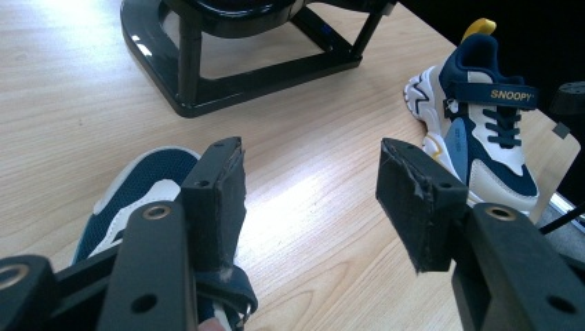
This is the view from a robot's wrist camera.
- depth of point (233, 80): 12 inches
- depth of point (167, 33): 13 inches
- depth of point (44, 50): 11 inches
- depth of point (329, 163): 11 inches
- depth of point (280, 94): 13 inches
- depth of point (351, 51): 16 inches
